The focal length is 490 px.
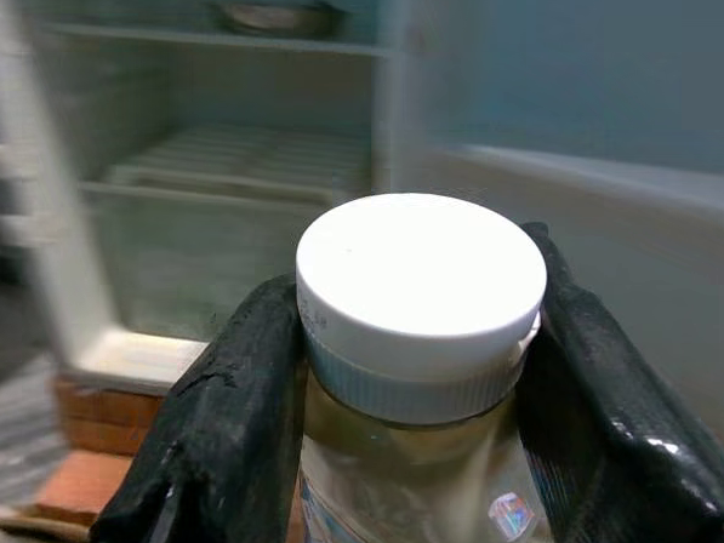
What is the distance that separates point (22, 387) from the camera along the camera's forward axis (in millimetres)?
922

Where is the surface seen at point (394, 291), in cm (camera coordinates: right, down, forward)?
(0.5, 0.3, 6.8)

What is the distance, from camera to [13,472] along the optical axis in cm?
78.7

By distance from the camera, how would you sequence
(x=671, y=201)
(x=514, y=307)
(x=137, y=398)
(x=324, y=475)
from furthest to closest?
(x=137, y=398) > (x=671, y=201) > (x=324, y=475) > (x=514, y=307)

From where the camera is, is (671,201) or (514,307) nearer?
(514,307)

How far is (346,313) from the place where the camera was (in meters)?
0.07

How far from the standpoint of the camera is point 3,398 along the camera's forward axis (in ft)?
2.96

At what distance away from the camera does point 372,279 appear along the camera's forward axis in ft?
0.23

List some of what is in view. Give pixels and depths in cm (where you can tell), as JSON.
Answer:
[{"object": "clear jar", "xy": [410, 461]}, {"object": "white screw lid", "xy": [420, 285], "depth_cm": 6.9}]

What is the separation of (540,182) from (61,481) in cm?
76.9

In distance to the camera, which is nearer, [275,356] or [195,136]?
[275,356]

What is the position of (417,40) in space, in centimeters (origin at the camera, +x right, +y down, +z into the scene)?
(3.0, -12.3, 25.6)

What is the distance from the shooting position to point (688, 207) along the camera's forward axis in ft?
0.69

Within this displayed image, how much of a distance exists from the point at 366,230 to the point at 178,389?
3.7cm

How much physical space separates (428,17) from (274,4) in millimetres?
294

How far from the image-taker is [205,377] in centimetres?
6.4

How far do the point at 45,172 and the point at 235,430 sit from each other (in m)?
0.61

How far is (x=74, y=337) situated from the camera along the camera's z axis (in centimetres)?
62.7
